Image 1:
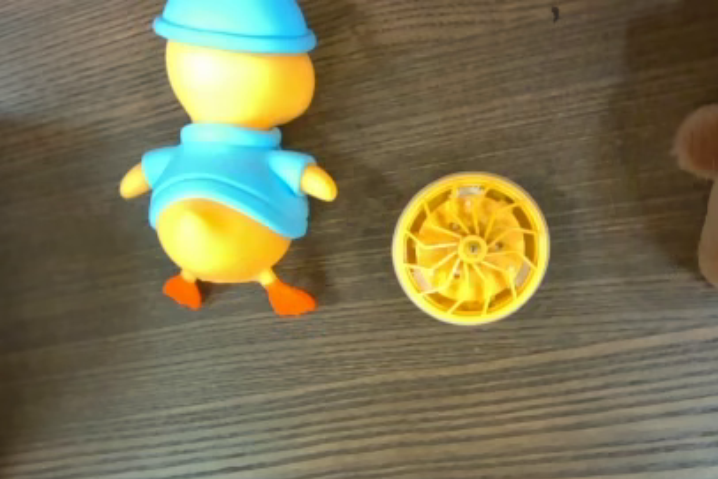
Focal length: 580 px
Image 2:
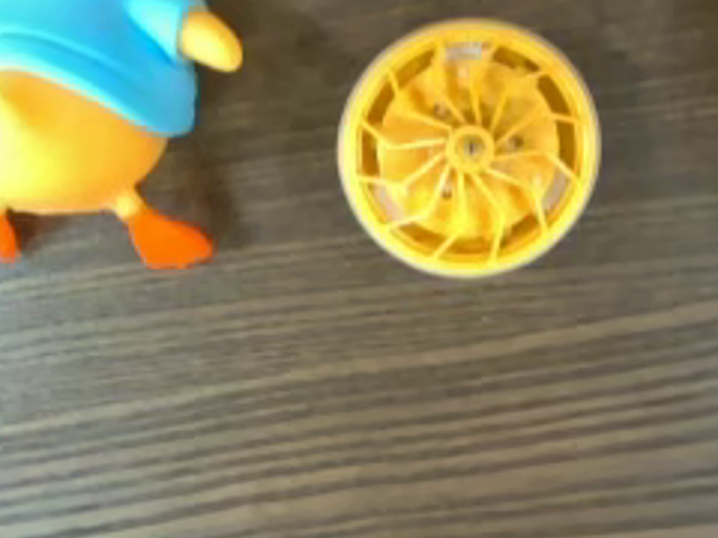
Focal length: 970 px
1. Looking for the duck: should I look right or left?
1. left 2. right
1
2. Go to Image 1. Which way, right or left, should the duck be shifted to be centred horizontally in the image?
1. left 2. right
2
